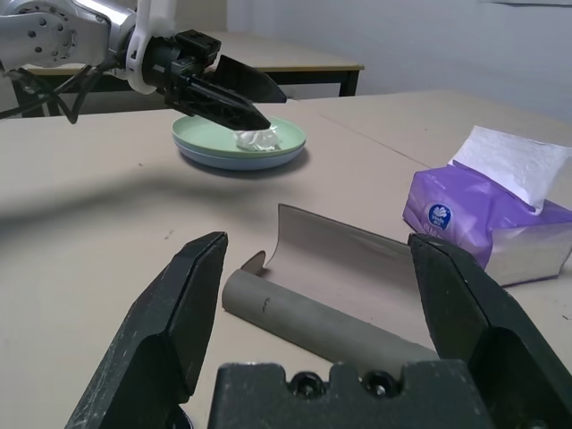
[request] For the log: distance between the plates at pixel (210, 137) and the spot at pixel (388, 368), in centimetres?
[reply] It comes to 42.0 centimetres.
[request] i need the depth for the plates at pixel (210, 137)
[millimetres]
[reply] It's roughly 530 millimetres from the lens.
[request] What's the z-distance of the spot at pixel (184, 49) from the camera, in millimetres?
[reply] About 330 millimetres.
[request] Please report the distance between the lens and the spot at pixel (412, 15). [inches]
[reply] Roughly 57.1 inches.
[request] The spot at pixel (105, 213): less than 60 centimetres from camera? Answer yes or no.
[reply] yes
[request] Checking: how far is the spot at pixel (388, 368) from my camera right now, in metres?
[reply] It's about 0.207 metres away.
